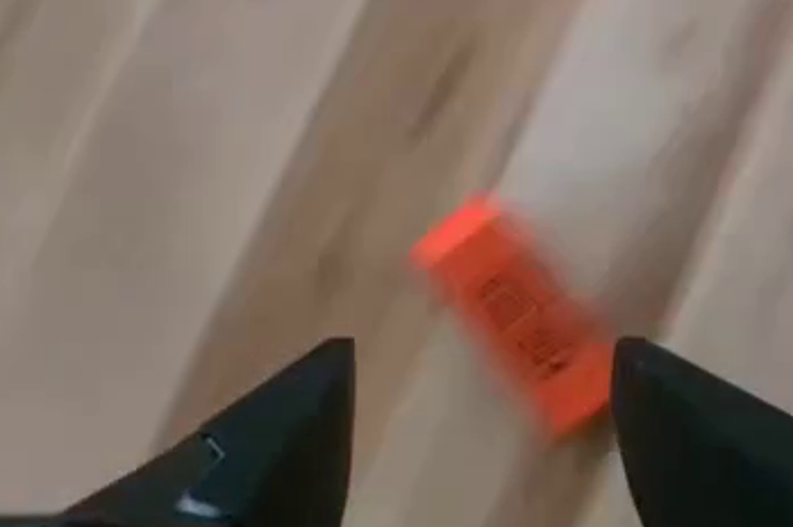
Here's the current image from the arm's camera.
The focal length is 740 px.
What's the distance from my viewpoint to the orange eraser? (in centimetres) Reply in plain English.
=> That's 15.1 cm.
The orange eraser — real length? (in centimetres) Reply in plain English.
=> 4.9 cm, roughly.
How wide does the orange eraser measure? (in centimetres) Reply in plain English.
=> Best guess: 1.8 cm.
